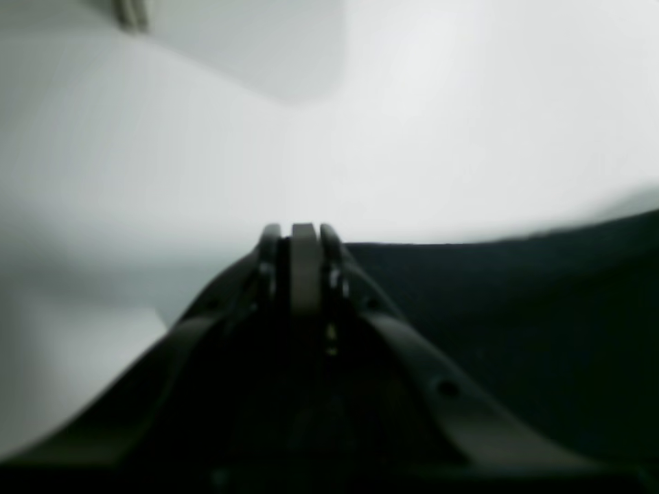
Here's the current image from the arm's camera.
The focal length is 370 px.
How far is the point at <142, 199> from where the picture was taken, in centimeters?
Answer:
~26.7cm.
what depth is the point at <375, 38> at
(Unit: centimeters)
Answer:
~36.0cm.
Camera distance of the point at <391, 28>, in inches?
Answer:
~14.5in.
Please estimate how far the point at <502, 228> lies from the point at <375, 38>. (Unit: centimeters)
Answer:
~21.3cm.
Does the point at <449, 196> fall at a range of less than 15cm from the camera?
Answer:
No.
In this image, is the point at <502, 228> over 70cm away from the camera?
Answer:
No.
